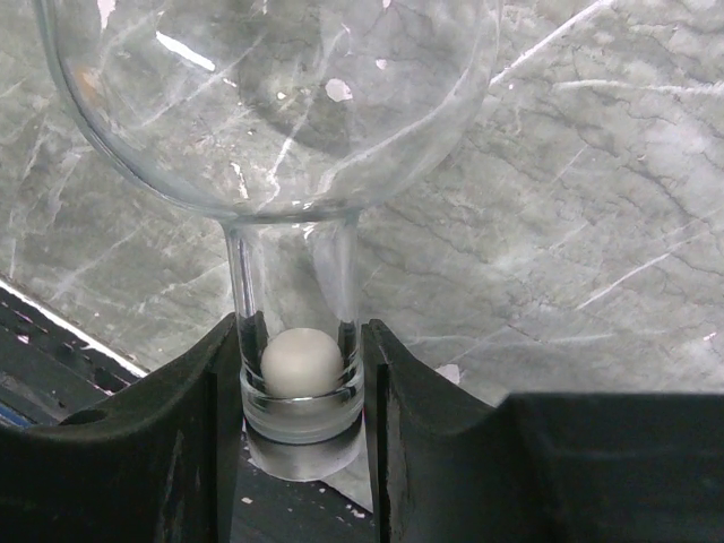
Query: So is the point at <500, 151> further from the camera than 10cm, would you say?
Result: yes
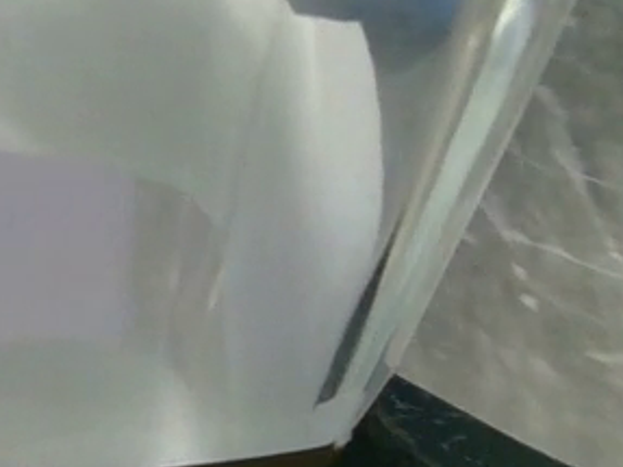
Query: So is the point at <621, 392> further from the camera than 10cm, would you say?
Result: yes
